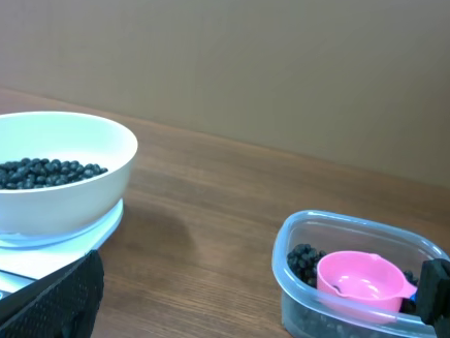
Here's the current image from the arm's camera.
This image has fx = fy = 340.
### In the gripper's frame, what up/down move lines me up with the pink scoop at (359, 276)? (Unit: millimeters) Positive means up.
-163

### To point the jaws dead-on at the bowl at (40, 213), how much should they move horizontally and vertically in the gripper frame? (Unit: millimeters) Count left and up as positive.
(177, -80)

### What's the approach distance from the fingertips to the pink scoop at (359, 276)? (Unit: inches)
6.4

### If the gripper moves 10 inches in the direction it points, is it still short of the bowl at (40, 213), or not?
no

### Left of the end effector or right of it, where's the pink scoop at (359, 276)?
right

